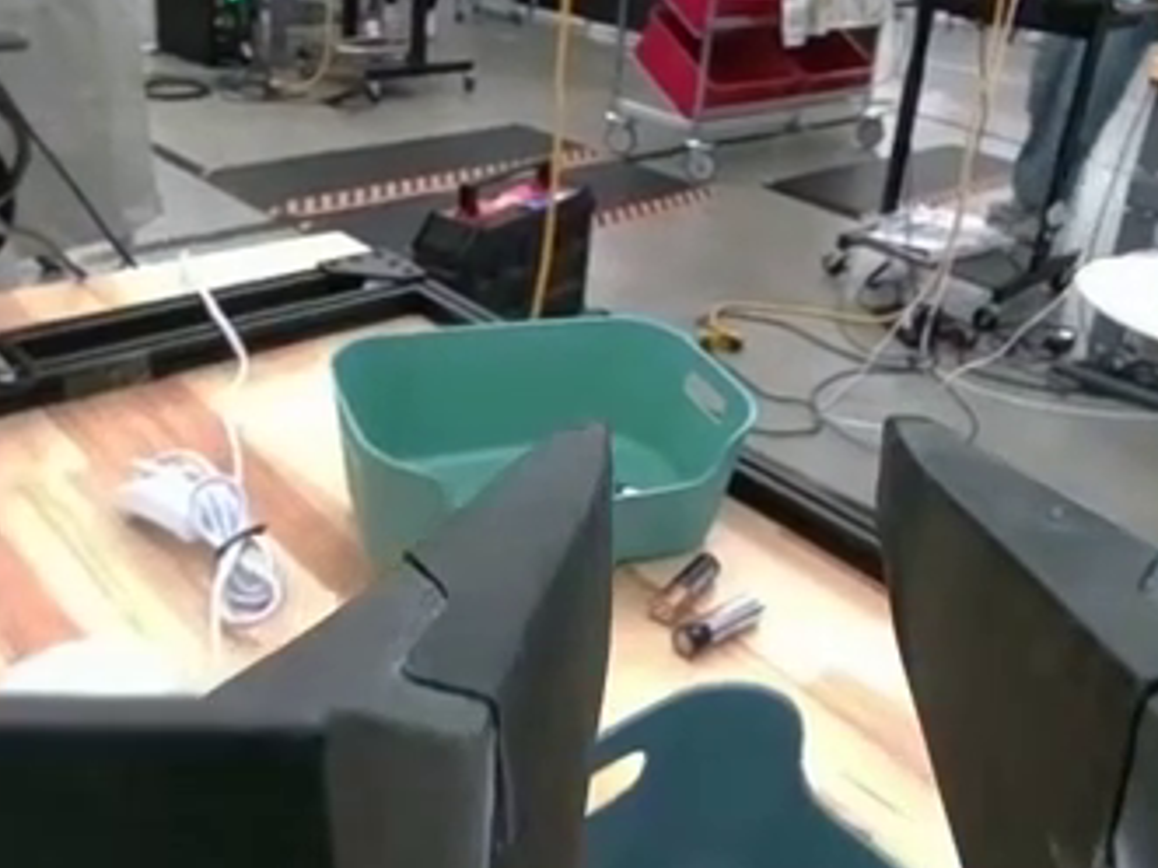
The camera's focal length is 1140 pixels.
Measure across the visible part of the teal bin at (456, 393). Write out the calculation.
True size ≈ 20.6 cm
Opposite edges: (346, 457), (751, 428)
Apparent size = √((751 - 346)² + (457 - 428)²) = 406 px
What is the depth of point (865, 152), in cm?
488.5
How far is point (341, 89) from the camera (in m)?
4.979
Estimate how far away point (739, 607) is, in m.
0.543
